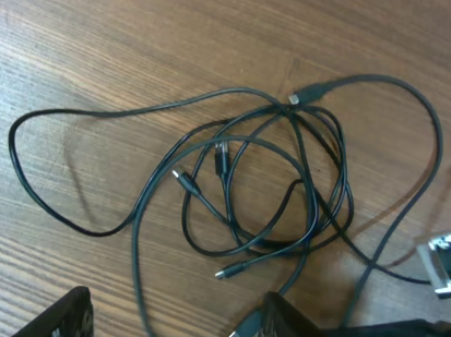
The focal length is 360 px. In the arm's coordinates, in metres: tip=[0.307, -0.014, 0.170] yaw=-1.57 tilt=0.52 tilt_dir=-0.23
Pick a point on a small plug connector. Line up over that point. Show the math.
Small plug connector: pixel (247, 329)
Where the gripper would land: (149, 237)
Offset right in the picture ≈ 0.079 m
Offset up in the picture ≈ -0.074 m
Picture right, in the arm's axes = (cos(yaw), sin(yaw)) = (cos(-1.57), sin(-1.57)) = (0.001, -1.000)
Picture up, in the arm's axes = (-sin(yaw), cos(yaw)) = (1.000, 0.001)
Move = offset right × picture right + offset up × picture up = 0.079 × (0.001, -1.000) + (-0.074) × (1.000, 0.001) = (-0.074, -0.079) m
Target = tip + move = (0.307, -0.014) + (-0.074, -0.079) = (0.233, -0.093) m
Distance to move = √((-0.074)² + (-0.079)²) = 0.108 m
Lined up before moving (within 0.02 m)? 0.108 ≥ 0.02, so no
